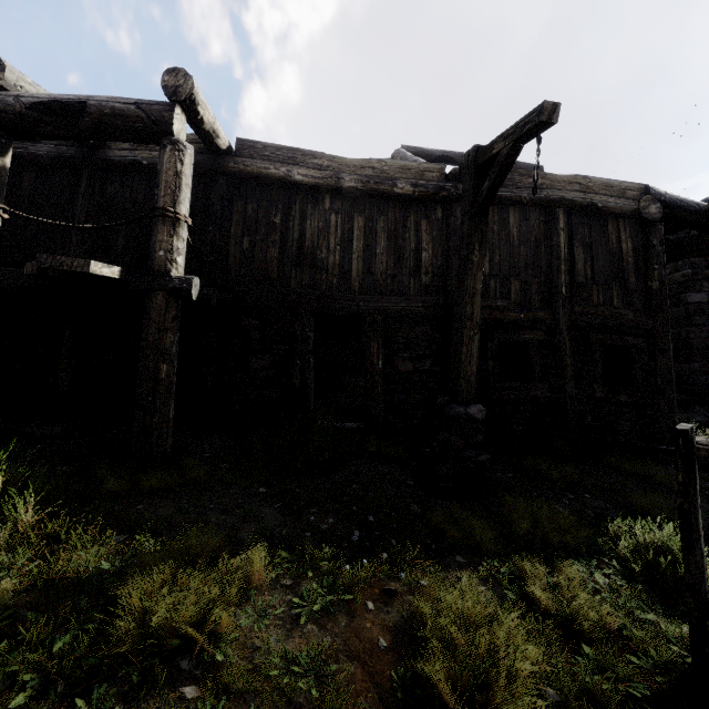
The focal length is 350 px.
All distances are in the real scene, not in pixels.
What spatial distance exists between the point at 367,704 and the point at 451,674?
1.82ft

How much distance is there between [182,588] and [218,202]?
6319 mm

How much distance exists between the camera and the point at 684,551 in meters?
2.64

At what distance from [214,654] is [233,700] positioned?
32 centimetres

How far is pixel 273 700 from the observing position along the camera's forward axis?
2.06 m

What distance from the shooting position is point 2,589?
2398 mm

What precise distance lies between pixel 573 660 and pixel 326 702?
1.83 metres

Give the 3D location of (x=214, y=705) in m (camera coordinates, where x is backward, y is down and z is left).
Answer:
(-2.00, 1.98, 0.79)

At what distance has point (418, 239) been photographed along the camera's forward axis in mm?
7387

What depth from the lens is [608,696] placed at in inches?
92.9

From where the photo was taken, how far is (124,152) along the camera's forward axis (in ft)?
21.8

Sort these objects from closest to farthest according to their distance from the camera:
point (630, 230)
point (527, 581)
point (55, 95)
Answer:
point (527, 581)
point (55, 95)
point (630, 230)

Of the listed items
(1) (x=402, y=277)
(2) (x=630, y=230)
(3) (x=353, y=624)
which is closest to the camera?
(3) (x=353, y=624)

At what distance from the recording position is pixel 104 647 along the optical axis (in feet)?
6.93

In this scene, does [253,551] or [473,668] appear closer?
[473,668]

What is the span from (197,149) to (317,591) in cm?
758

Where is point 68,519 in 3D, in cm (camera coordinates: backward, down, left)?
(-310, 144, 250)

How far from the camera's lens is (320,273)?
23.2 ft

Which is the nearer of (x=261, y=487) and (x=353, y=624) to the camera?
(x=353, y=624)

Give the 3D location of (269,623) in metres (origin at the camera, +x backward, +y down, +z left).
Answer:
(-2.58, 1.96, 0.62)

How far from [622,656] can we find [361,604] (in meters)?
2.03

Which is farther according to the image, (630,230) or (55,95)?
(630,230)

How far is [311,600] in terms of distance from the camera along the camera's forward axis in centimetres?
279
